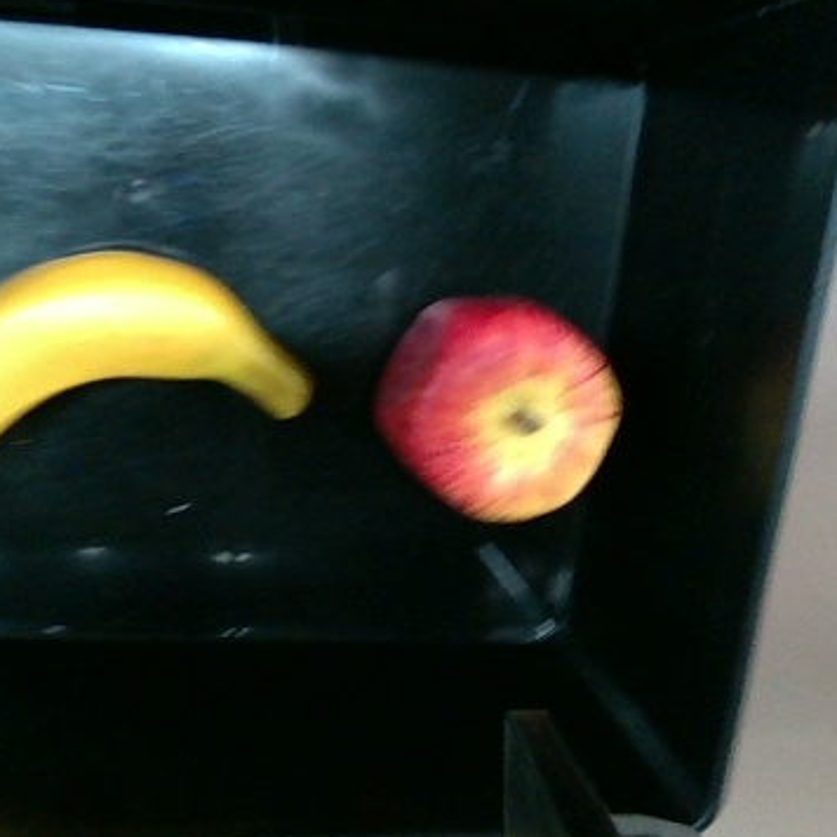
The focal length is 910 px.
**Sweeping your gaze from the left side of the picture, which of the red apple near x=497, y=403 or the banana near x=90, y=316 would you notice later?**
the red apple

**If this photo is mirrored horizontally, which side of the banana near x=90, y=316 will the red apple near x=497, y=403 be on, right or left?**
left

